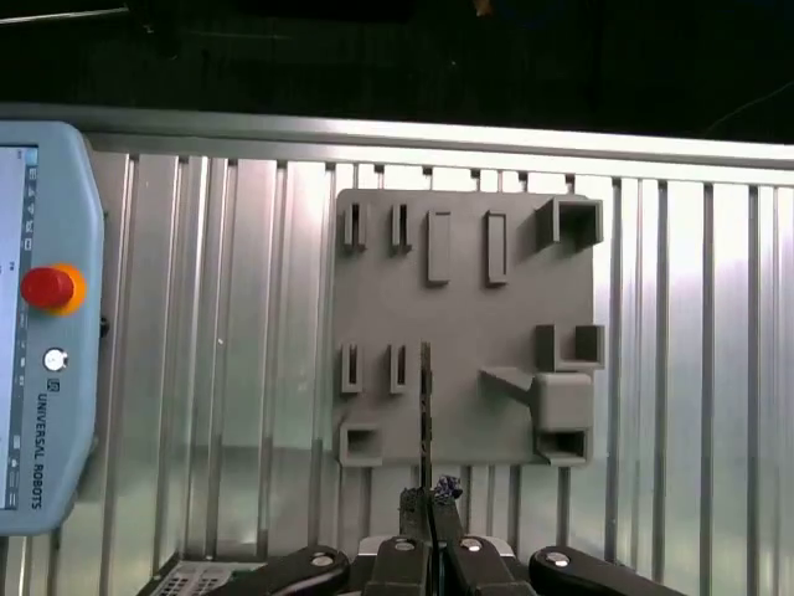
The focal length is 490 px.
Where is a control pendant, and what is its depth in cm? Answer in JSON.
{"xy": [39, 349], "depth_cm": 34.4}
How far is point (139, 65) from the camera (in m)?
1.162
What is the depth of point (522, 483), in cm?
39.3
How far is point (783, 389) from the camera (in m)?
0.406
